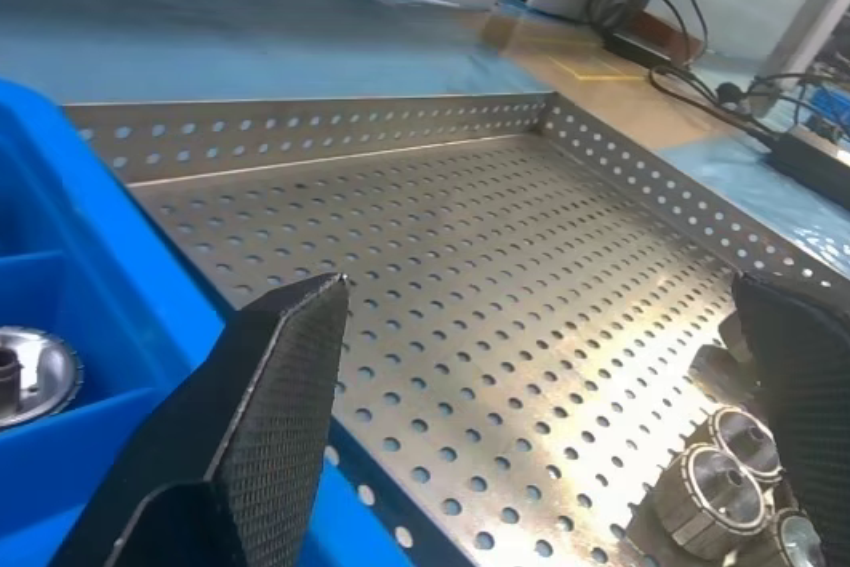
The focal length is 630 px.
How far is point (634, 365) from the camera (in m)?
0.311
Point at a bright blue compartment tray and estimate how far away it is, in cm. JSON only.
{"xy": [76, 266], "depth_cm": 16.7}
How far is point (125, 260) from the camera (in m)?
0.154
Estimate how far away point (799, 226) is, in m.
0.616
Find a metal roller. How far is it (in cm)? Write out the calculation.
Location: (708, 502)
Edges: (670, 535), (746, 471)
Apparent size = √((746 − 670)² + (535 − 471)²) = 99 px
Physical size ≈ 3.8 cm
Depth = focal length × physical size ÷ apparent size = 630 × 3.8 ÷ 99 = 24.2 cm
